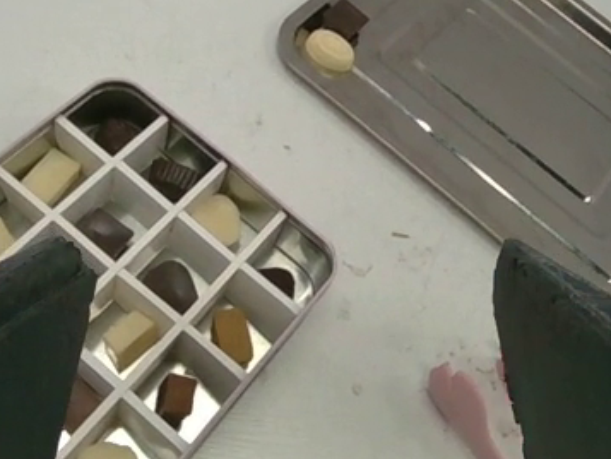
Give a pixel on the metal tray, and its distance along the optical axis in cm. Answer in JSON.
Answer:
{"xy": [546, 89], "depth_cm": 59.2}

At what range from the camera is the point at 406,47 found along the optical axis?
57.4 centimetres

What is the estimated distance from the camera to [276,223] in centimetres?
41.9

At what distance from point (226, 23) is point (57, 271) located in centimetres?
44.2

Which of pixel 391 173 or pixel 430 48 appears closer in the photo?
pixel 391 173

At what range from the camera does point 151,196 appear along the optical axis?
1.339ft

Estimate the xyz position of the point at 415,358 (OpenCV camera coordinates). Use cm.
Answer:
(6.8, 8.0, 46.9)

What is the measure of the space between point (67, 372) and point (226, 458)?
11.60 inches

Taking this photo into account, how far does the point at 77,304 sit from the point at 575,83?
54.7cm

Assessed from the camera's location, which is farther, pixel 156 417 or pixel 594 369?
pixel 156 417

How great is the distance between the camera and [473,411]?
428 millimetres

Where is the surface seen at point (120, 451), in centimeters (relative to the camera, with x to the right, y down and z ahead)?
(-9.1, 10.9, 37.6)

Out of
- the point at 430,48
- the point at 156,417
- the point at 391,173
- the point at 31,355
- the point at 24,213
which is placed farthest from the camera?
the point at 430,48

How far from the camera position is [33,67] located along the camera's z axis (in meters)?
0.489

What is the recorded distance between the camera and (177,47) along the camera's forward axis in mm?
524

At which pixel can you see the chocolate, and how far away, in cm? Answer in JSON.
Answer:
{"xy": [50, 175], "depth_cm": 41.5}

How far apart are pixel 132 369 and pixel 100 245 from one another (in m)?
0.069

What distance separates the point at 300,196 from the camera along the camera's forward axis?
0.497 metres

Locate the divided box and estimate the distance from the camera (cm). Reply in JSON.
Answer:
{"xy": [139, 189], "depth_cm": 41.0}

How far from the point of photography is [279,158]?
50.5cm
